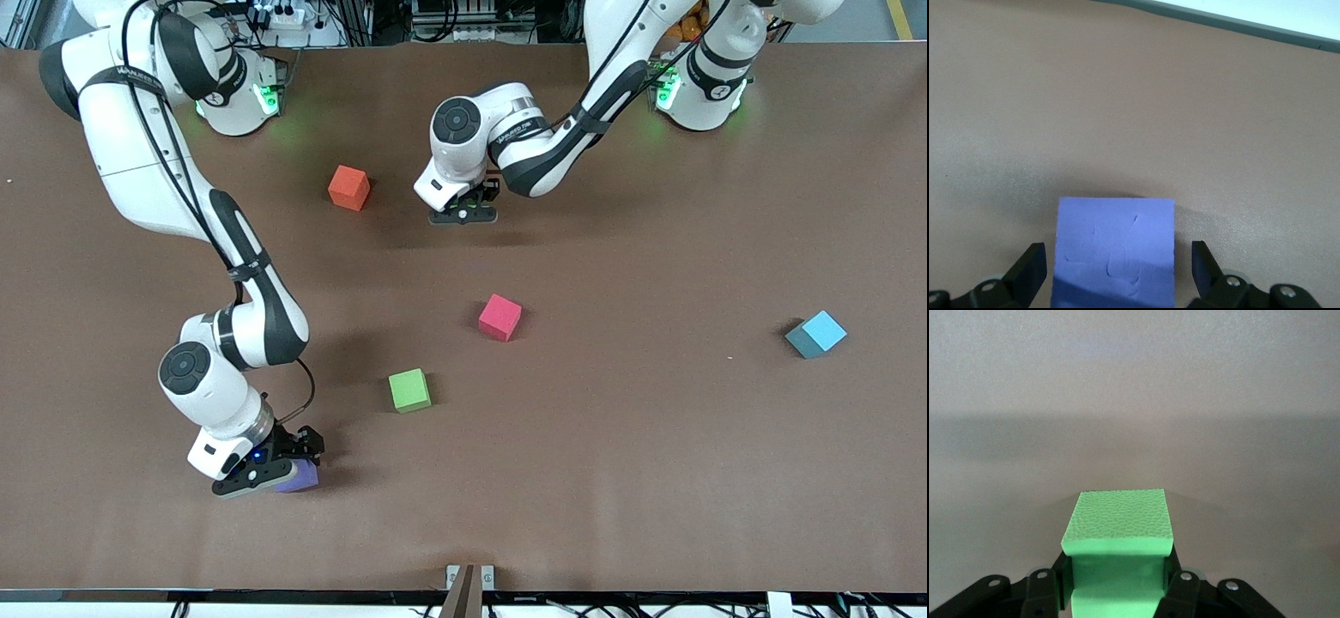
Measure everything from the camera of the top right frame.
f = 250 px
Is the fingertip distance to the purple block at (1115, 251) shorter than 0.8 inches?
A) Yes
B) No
B) No
